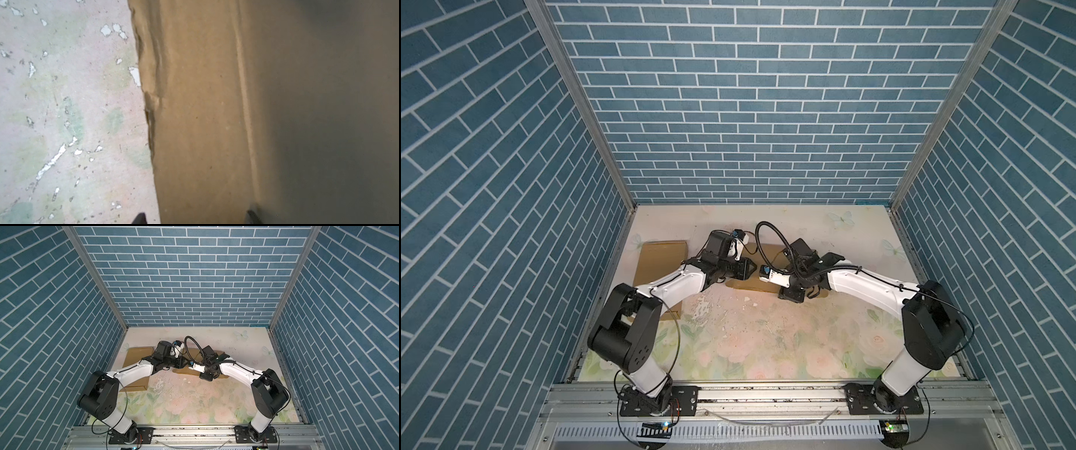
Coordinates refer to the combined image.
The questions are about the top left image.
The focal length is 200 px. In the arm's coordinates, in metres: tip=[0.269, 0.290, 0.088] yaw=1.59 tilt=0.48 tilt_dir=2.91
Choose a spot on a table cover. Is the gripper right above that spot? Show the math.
Table cover: at (13, 109)
Spot straight below the gripper: (178, 173)
Gap right in the image ≈ -0.126 m
Gap up in the image ≈ 0.051 m
Image right, in the arm's axes = (cos(yaw), sin(yaw)) = (cos(1.59), sin(1.59)) = (-0.019, 1.000)
Image up, in the arm's axes = (-sin(yaw), cos(yaw)) = (-1.000, -0.019)
Move = gap right × image right + gap up × image up = -0.126 × (-0.019, 1.000) + 0.051 × (-1.000, -0.019) = (-0.049, -0.127) m
New position = tip + move = (0.269, 0.290) + (-0.049, -0.127) = (0.220, 0.163) m
Distance to move = √((-0.049)² + (-0.127)²) = 0.136 m
Lined up (within 0.02 m)? 0.136 ≥ 0.02, so no
